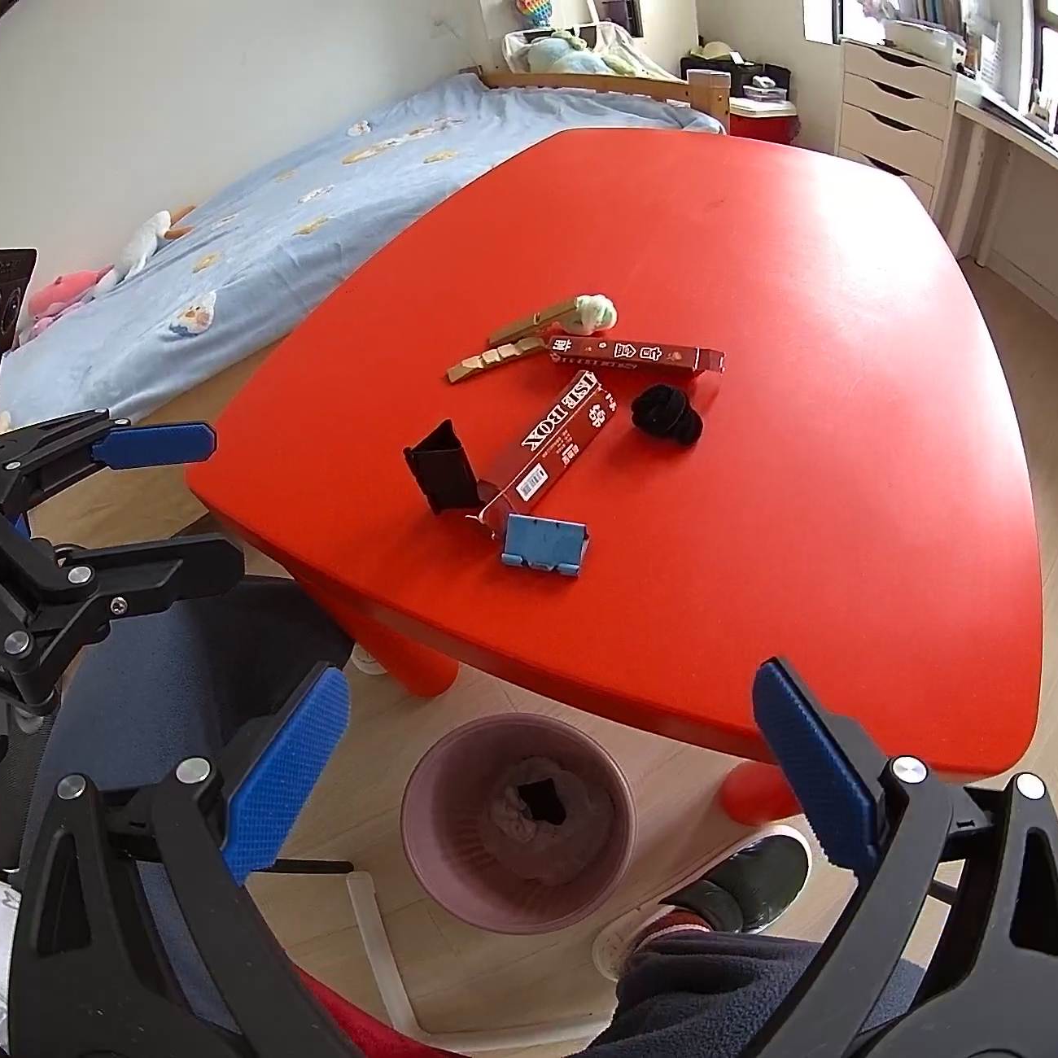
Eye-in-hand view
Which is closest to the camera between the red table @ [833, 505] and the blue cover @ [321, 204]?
The nearer one is the red table.
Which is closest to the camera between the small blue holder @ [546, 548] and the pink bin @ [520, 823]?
The nearer one is the small blue holder.
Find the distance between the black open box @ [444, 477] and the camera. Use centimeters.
That's 20.6 cm.
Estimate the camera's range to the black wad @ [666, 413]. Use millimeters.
218 mm or so.
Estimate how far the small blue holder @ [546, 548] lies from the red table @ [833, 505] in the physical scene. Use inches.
5.1 in or so.
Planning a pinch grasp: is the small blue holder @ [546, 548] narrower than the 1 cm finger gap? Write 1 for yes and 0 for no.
0
